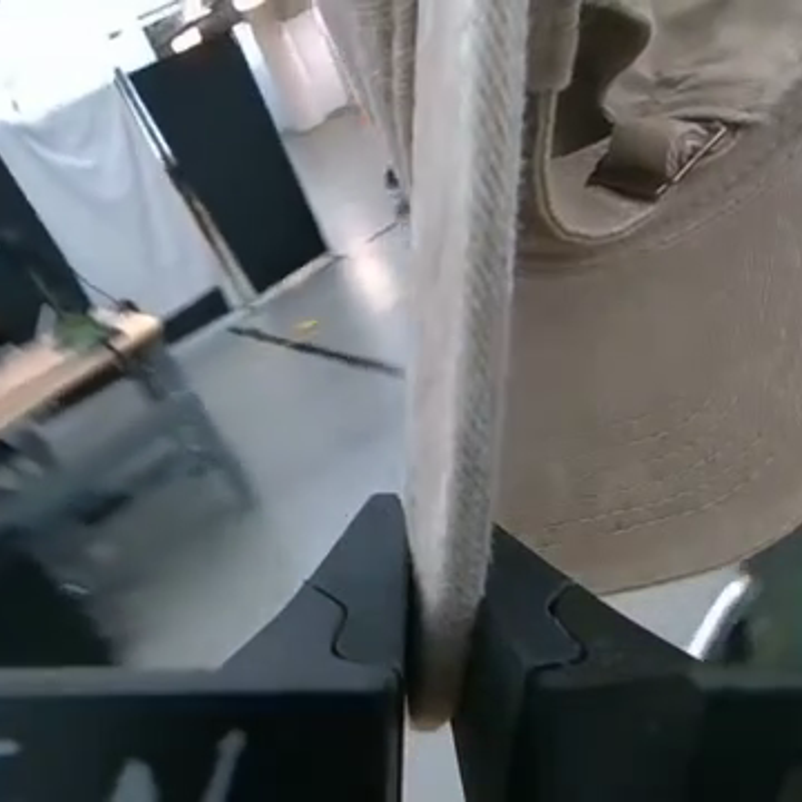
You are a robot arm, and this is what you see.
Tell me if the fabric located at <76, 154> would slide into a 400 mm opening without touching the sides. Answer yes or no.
No
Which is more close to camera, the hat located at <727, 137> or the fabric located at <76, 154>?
hat
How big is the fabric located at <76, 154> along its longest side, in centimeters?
140.5
